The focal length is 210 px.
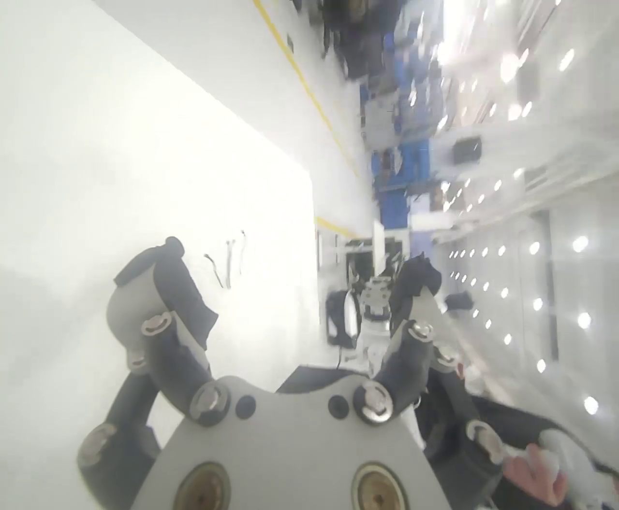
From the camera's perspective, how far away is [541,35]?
12.613 feet

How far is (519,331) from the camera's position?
4761mm

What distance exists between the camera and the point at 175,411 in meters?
0.288

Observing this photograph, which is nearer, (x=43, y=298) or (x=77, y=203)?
(x=43, y=298)

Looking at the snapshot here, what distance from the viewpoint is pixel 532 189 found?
162.47 inches

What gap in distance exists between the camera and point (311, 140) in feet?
8.459

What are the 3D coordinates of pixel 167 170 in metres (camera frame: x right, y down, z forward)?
(-0.180, -0.115, 0.297)

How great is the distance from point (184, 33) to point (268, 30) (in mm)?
1079

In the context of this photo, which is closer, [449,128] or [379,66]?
[379,66]

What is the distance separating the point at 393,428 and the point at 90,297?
0.285 metres

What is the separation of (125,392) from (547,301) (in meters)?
6.494

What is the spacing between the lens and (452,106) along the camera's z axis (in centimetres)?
462.2

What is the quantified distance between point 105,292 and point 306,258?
526 mm

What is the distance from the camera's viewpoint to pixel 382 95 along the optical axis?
14.970ft

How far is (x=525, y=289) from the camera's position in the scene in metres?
4.617

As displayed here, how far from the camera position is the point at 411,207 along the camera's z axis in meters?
5.475

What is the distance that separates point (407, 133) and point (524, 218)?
3.103 meters

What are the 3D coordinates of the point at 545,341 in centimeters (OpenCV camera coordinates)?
(488.6, 173.4, 425.3)

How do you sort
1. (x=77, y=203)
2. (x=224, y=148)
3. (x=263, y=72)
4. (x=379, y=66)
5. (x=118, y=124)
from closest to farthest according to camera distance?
(x=77, y=203) < (x=118, y=124) < (x=224, y=148) < (x=263, y=72) < (x=379, y=66)

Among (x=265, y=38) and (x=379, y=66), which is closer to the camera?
(x=265, y=38)

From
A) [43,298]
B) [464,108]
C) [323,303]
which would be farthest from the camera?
[464,108]

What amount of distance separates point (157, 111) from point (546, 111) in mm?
6255

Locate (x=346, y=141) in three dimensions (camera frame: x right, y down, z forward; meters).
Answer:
(0.891, -2.043, 3.937)
